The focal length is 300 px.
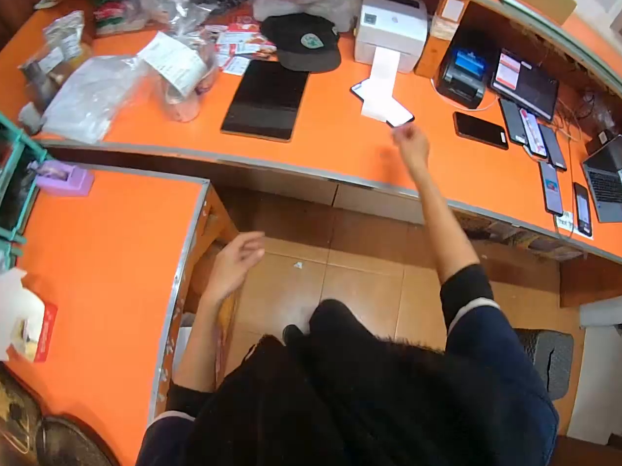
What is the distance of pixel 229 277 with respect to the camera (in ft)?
1.46

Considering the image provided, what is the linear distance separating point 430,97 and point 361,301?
101.5 centimetres

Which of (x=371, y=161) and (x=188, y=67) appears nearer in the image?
(x=188, y=67)

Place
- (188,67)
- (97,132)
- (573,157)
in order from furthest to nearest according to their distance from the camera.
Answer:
(573,157), (97,132), (188,67)

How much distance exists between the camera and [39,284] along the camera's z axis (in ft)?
1.90

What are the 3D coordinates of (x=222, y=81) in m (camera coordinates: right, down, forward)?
(-0.221, -0.385, 0.670)

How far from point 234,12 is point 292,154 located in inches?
22.59

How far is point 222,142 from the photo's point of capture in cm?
63.3

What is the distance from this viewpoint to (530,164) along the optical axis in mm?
672

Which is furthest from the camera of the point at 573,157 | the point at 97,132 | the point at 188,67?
the point at 573,157

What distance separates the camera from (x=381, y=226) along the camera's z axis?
139.7cm

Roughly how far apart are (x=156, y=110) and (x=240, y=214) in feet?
3.07

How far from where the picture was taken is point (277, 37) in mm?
712

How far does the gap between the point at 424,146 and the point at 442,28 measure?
37.0cm

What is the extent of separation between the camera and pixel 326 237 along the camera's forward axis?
1.53 m

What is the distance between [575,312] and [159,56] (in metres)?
2.43

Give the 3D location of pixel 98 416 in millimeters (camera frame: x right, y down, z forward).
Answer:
(-543, 467, 519)

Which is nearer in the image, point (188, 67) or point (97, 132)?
point (188, 67)

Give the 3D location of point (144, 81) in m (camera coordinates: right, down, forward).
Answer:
(-0.433, -0.404, 0.634)

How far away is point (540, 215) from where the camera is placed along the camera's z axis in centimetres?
62.8

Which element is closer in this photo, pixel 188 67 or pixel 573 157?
pixel 188 67

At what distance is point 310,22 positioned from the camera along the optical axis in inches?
27.75

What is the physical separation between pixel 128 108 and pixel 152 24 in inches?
16.80
